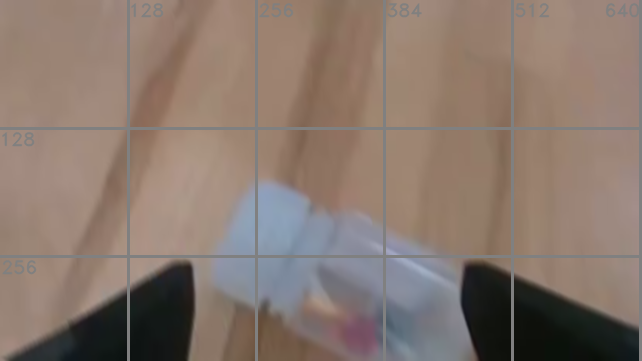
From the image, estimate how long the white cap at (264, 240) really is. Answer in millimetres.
34 millimeters
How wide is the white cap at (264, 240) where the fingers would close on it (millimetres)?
19 millimeters
